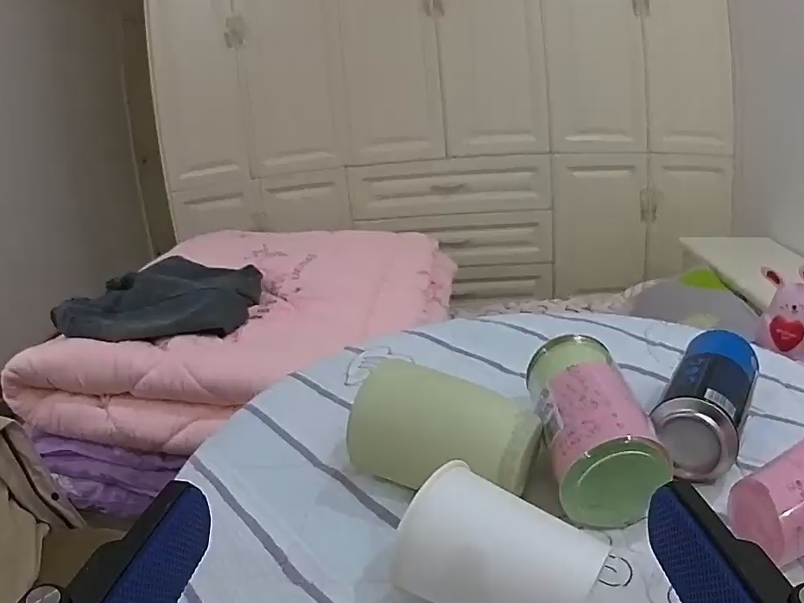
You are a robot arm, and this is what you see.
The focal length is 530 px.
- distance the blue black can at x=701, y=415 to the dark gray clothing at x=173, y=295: 39.8 inches
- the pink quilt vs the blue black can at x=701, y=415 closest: The blue black can
